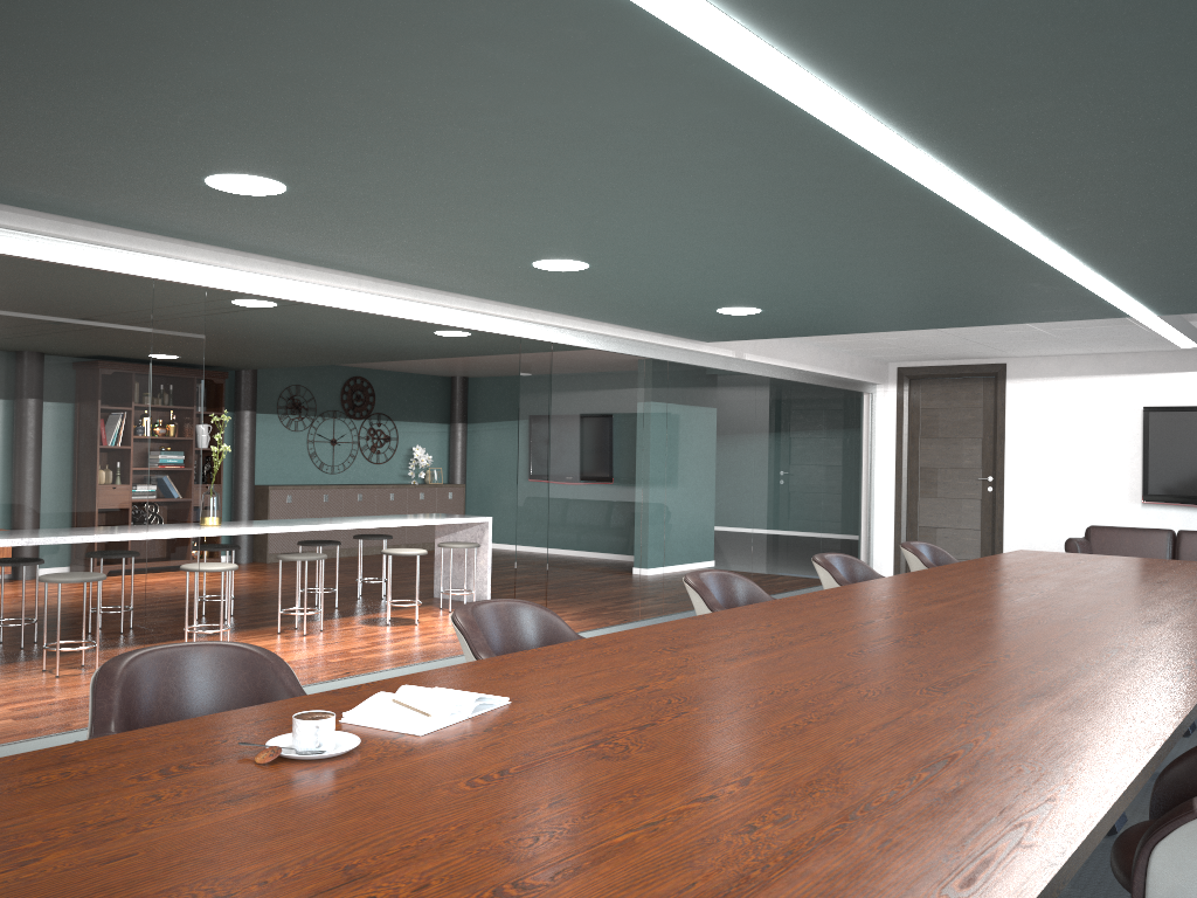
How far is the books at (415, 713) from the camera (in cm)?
191.4
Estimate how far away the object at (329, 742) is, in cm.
165.0
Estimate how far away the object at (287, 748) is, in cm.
161.1
